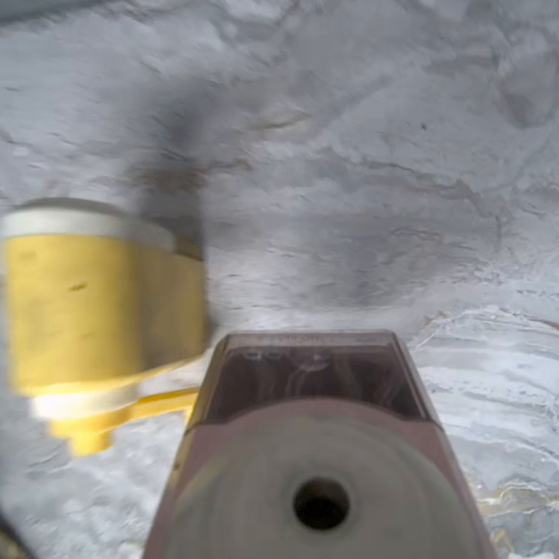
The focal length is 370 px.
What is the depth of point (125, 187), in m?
0.206
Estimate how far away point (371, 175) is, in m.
0.192
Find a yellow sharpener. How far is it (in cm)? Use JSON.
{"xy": [104, 278], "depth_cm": 12.5}
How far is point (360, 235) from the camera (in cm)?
19.3
